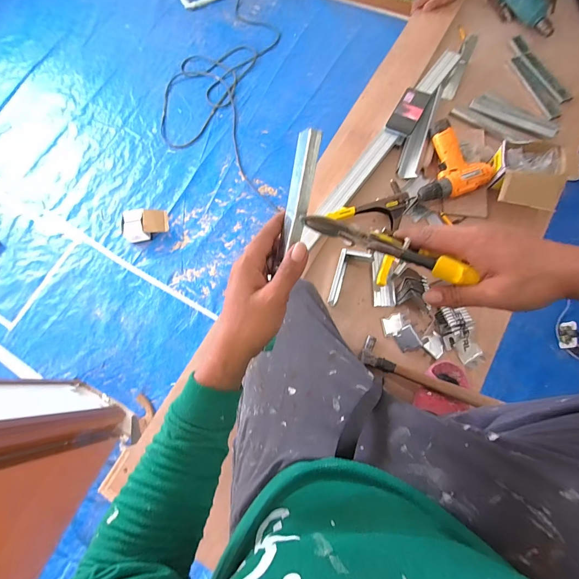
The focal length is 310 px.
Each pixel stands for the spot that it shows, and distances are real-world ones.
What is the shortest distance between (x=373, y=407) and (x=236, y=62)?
2258mm

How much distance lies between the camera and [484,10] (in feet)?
3.290

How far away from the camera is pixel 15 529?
1165 millimetres

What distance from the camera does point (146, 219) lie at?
1579 millimetres

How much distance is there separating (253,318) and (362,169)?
0.674 m

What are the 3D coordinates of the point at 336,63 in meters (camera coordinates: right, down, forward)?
(0.294, -1.398, 1.930)

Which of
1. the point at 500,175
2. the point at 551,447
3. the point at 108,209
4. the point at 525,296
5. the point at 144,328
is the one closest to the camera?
the point at 525,296

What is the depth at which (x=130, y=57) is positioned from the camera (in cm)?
201.4

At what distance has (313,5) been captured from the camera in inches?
82.65

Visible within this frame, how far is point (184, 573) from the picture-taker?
30.6 centimetres

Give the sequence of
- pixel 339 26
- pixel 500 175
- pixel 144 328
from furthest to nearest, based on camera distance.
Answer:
pixel 339 26
pixel 144 328
pixel 500 175

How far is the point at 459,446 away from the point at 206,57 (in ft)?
7.990

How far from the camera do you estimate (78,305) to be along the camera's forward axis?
159.8 cm

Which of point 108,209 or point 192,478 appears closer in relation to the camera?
point 192,478

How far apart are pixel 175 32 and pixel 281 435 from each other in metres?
2.630

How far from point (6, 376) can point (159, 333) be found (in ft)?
2.439

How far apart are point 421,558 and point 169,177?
6.283ft

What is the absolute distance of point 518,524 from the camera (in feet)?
0.975

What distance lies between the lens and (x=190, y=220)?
1673mm

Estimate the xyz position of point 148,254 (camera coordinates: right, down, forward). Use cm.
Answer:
(-74.3, -18.2, 164.0)

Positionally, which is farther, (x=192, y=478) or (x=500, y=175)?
(x=500, y=175)

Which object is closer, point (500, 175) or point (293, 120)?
point (500, 175)

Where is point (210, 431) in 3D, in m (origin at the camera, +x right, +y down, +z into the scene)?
(-0.076, 0.138, 0.300)
